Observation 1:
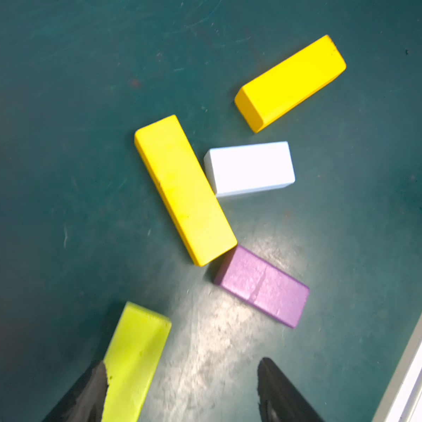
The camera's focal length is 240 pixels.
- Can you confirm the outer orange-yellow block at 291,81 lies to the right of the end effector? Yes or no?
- Yes
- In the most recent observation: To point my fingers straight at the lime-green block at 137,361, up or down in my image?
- Down
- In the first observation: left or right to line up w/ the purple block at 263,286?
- Right
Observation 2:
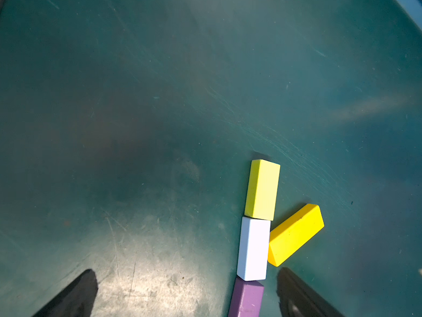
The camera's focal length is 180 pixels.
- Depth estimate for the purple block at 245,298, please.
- 18.6 cm
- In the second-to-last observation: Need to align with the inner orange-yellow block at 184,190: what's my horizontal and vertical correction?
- Right: 0.1 cm; up: 3.8 cm
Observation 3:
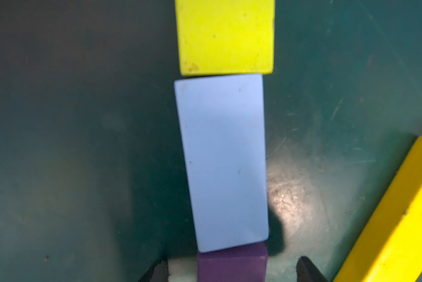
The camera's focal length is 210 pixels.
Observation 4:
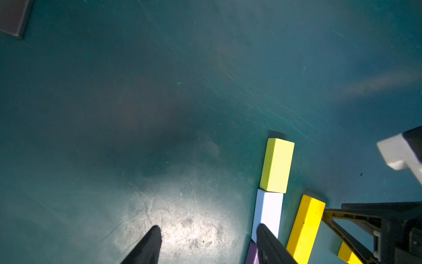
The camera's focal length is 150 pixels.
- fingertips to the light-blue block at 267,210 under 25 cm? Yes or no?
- Yes
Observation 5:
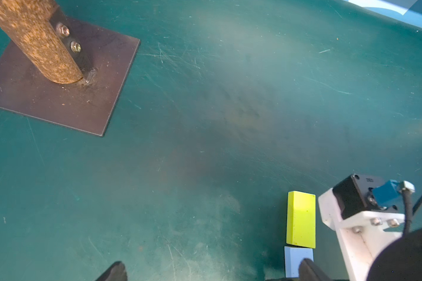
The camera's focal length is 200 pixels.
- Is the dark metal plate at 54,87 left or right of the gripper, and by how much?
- Left: 19.0 cm
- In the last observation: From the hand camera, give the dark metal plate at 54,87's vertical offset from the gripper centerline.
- Up: 4.0 cm
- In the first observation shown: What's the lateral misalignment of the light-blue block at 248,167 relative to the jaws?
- Right: 4.5 cm
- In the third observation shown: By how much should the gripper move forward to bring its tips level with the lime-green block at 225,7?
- 0.7 cm
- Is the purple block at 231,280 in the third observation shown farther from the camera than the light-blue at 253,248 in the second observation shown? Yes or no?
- No
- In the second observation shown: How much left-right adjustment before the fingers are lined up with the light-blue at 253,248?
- Right: 7.0 cm
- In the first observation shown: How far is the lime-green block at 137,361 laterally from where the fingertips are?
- Left: 2.5 cm
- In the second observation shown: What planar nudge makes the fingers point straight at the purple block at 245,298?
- Right: 6.0 cm; down: 11.0 cm
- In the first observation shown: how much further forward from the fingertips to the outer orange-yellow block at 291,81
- 13.3 cm
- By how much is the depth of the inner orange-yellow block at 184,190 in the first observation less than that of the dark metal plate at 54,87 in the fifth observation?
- 9.1 cm
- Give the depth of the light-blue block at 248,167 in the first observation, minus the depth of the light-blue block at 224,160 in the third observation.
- 8.7 cm
